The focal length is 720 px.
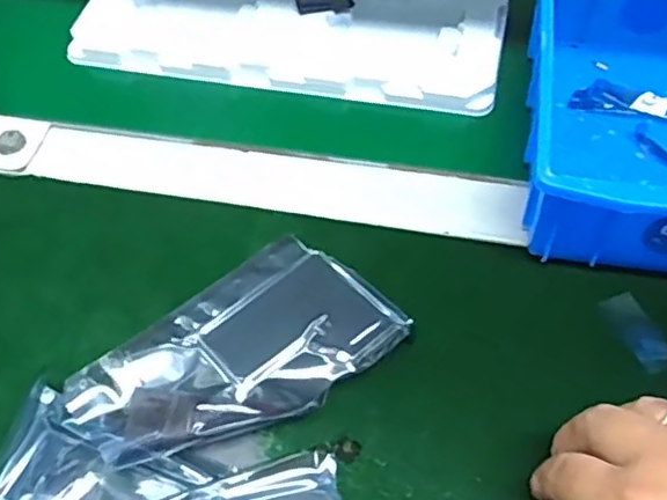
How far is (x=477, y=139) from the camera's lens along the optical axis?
44.9cm

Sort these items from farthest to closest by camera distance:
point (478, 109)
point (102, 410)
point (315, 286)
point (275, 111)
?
point (275, 111), point (478, 109), point (315, 286), point (102, 410)

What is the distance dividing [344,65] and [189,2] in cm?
13.7

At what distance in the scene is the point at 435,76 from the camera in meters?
0.44

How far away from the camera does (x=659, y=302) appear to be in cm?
36.7

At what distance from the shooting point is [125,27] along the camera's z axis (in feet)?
1.60

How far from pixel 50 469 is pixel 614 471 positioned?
0.23 meters

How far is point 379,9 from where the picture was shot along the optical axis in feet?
1.64

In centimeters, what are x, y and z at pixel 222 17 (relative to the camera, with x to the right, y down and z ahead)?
(-7.7, -16.1, 49.8)

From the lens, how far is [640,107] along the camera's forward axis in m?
0.42

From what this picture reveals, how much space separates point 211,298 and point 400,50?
8.43 inches

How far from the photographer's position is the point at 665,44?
1.495 feet

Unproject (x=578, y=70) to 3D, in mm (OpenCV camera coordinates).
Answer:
(154, -113, 447)

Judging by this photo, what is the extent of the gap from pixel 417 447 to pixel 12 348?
19.9cm

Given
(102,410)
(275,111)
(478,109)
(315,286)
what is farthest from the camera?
(275,111)

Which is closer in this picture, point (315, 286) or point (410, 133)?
point (315, 286)

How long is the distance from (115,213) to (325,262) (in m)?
0.12

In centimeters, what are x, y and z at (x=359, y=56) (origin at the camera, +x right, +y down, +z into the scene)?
(1.7, -12.5, 46.2)

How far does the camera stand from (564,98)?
434mm

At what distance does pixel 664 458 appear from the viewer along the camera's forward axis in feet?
0.74

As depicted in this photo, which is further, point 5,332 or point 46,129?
point 46,129

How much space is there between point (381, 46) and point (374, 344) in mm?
224

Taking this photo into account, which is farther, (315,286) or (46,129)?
(46,129)
